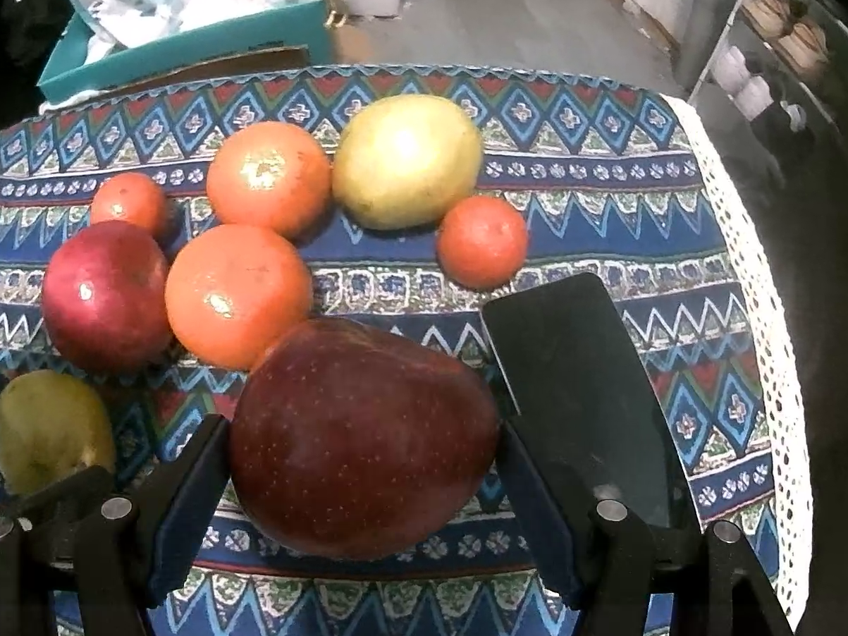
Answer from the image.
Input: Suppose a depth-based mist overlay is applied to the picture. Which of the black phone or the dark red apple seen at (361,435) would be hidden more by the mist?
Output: the black phone
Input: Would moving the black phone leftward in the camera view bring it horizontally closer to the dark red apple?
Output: yes
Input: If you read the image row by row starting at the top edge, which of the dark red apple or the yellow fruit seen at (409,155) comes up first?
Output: the yellow fruit
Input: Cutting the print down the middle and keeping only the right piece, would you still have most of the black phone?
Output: yes
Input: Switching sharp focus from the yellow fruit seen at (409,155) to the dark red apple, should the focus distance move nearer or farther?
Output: nearer
